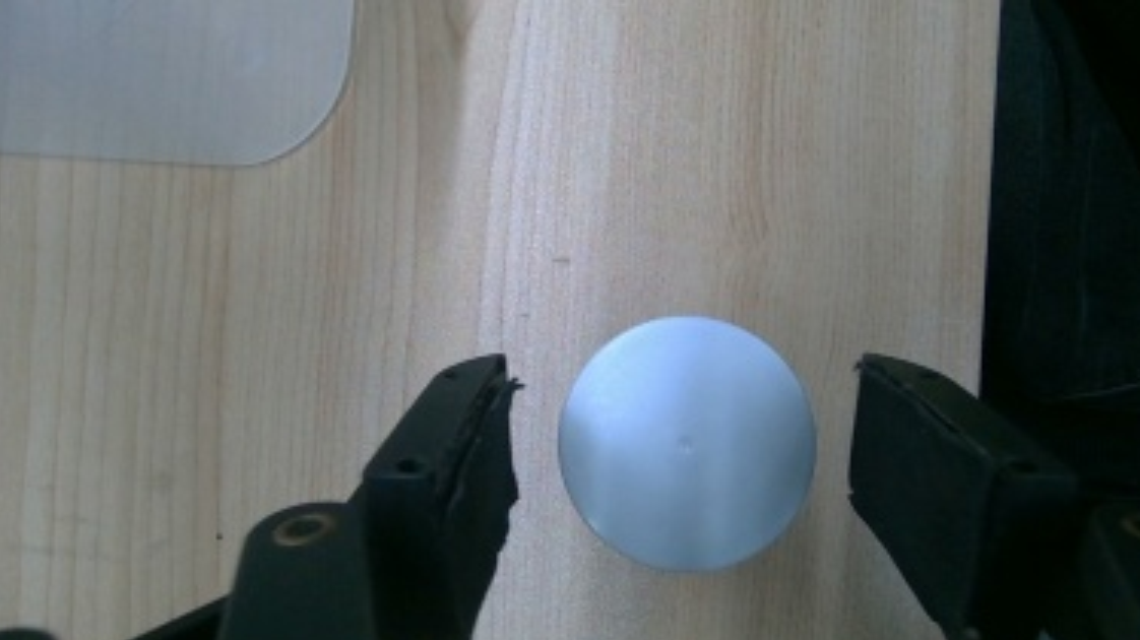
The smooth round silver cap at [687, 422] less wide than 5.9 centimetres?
yep
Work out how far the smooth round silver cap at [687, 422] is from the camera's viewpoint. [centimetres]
It's about 10.3 centimetres away.
